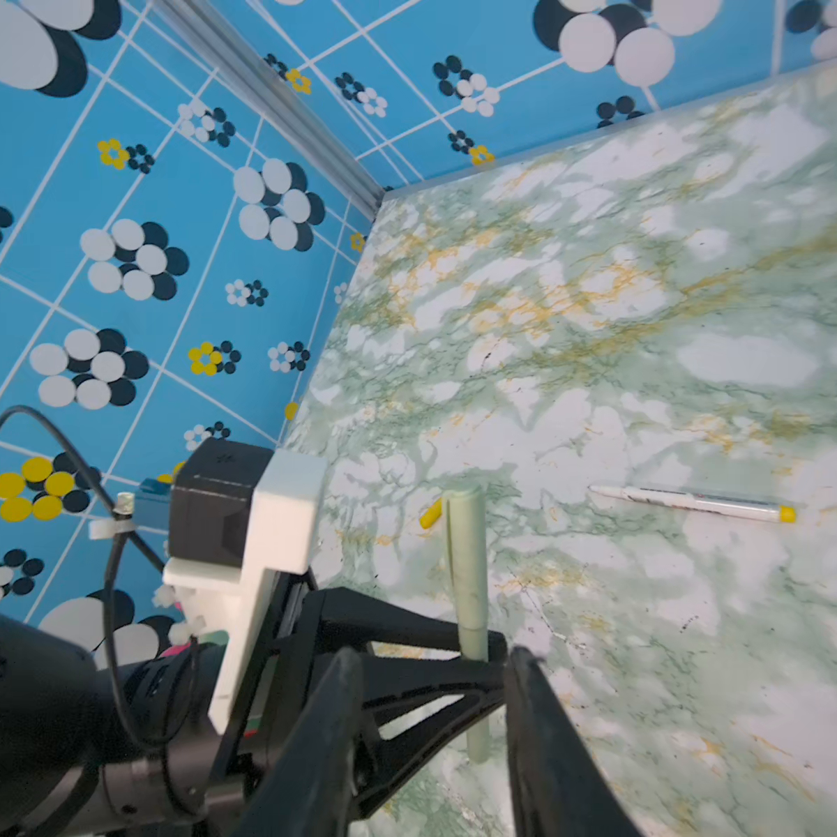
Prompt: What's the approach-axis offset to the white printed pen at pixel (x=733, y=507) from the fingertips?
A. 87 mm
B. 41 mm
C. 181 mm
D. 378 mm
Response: C.

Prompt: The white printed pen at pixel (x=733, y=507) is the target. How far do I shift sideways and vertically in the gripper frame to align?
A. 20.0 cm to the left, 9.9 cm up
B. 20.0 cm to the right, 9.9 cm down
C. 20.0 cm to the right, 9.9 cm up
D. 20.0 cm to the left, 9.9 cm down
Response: B.

